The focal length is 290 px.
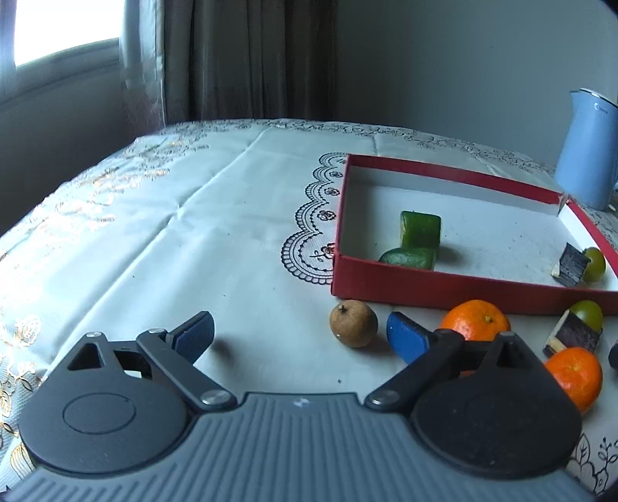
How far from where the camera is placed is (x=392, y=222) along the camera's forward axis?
0.841ft

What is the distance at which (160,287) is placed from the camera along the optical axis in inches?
7.35

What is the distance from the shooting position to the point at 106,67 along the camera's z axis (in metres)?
0.552

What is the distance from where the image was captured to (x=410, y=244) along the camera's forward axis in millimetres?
200

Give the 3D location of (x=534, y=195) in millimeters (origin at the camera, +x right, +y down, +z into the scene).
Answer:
(304, -65, 278)

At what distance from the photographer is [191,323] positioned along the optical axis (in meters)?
0.116

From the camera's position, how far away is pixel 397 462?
0.040 m

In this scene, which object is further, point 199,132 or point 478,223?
point 199,132

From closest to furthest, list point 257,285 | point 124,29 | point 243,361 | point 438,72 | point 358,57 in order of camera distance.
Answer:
point 243,361 < point 257,285 < point 124,29 < point 438,72 < point 358,57

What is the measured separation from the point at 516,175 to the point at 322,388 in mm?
515

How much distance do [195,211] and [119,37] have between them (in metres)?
0.723

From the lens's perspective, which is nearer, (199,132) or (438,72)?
(199,132)

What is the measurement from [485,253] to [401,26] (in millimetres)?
1167

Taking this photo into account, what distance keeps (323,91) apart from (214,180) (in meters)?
1.084

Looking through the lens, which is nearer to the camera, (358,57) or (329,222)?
(329,222)

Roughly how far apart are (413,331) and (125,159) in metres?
0.515

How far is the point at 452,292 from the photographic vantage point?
0.158 meters

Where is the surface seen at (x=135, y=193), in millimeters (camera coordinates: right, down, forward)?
(-204, -63, 310)

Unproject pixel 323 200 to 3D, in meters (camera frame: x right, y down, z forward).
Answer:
(0.023, -0.046, 0.292)

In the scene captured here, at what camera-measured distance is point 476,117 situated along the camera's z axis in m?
0.942

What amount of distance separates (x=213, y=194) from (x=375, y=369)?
0.788 feet

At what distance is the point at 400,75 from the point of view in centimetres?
101.2

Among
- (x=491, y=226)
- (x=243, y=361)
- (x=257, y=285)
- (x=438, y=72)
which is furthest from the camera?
(x=438, y=72)
